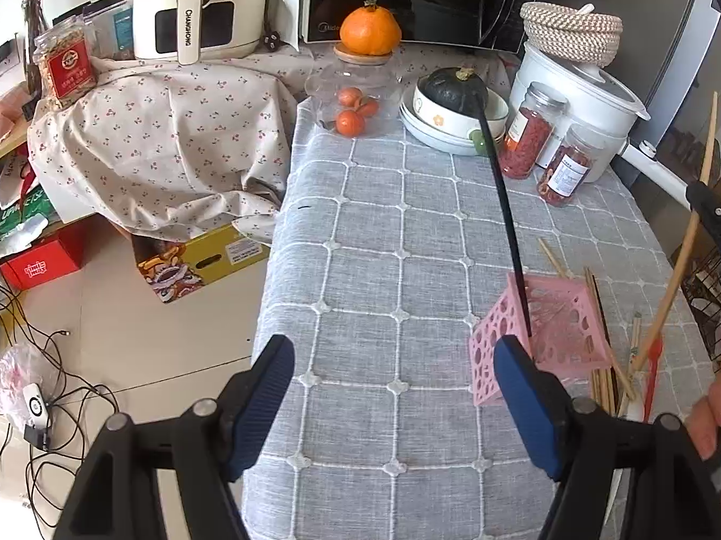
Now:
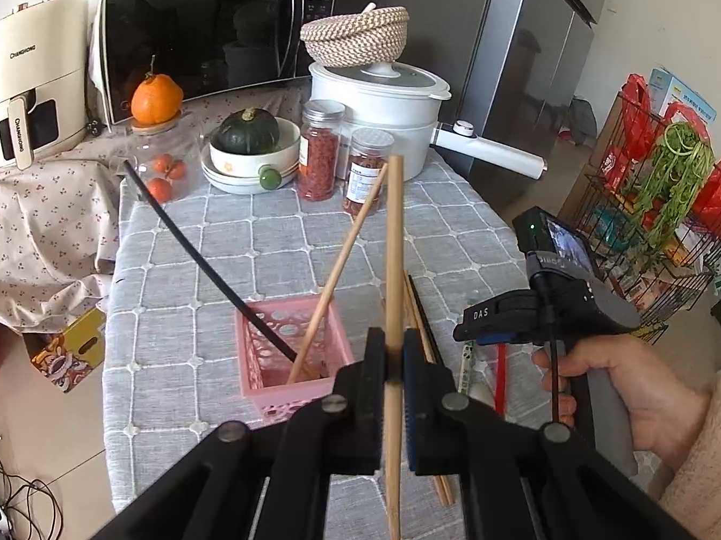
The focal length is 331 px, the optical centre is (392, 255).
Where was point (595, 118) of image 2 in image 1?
[720, 159]
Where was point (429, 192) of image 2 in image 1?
[606, 199]
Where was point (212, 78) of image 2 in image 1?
[417, 27]
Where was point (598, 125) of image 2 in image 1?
out of view
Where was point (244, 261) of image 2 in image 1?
[452, 221]
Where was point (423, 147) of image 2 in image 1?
[611, 155]
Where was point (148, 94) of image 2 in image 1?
[369, 22]
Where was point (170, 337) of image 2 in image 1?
[370, 282]
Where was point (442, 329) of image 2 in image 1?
[615, 333]
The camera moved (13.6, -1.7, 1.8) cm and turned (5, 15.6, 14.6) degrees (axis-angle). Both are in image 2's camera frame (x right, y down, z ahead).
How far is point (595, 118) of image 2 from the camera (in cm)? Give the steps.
Same point in image 1: (720, 159)
Lens distortion: too large to triangulate
Depth: about 213.2 cm
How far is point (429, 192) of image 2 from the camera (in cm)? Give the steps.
Same point in image 1: (606, 199)
Lens distortion: too large to triangulate
Depth: about 56.1 cm
